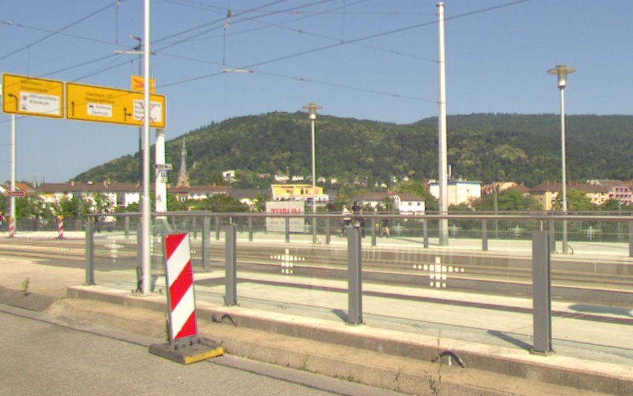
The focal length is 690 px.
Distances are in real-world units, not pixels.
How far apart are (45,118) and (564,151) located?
30.1 meters

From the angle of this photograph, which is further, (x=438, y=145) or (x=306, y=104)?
(x=438, y=145)

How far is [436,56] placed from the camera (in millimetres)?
27684

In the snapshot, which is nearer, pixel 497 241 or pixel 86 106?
pixel 497 241

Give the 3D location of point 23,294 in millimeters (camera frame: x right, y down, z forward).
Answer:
(-4429, 1437, 11197)

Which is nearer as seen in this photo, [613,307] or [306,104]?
[613,307]

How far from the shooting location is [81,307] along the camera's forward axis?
958 centimetres

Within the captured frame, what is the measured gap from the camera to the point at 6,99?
3707cm

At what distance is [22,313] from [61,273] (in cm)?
480

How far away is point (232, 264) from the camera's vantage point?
26.1 feet

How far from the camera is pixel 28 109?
37.8 meters

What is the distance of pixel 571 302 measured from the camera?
8.77m

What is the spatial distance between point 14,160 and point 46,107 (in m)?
22.9

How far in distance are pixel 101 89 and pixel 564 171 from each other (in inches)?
1211

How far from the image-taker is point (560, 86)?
1620 centimetres

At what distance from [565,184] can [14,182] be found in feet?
171

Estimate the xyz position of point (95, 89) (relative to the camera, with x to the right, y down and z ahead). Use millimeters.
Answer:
(-12122, -5918, 40348)

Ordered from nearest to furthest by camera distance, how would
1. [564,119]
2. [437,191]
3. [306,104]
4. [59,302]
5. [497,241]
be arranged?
[59,302] → [564,119] → [306,104] → [437,191] → [497,241]

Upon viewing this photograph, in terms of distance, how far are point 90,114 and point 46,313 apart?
104 ft

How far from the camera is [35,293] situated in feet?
37.9

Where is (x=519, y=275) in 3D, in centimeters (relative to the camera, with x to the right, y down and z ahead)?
(377, 140, 1245)

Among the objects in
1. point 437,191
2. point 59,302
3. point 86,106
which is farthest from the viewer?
point 86,106

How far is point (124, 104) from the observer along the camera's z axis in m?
41.4
